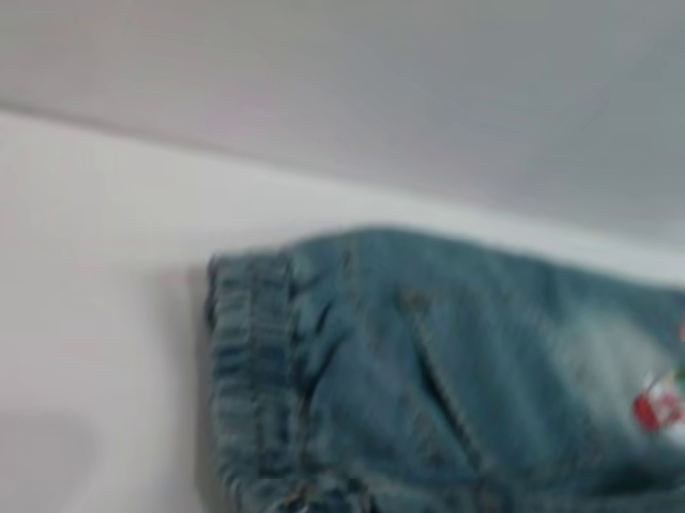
### Is it the point at 236,211 or the point at 360,144 that's closer to the camera?
The point at 236,211

### Is it the case that the point at 180,36 is closer to the camera than the point at 248,179? Write 1 for yes and 0 for no.
1

### Can you tell if the point at 223,59 is more than 27in away from the camera? Write 1 for yes and 0 for no.
0

### Estimate depth: the point at 143,231.
12.5in

### The point at 236,211 from the point at 180,36, distance?
3.6in

### What's the range from the camera to the point at 249,43?
13.1in

